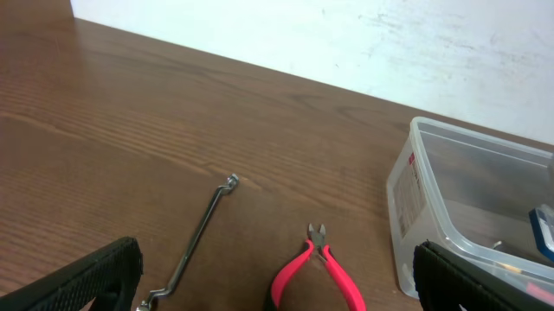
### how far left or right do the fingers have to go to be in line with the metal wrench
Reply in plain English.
My estimate is 6.1 cm left.

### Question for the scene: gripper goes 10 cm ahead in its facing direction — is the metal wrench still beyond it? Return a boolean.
true

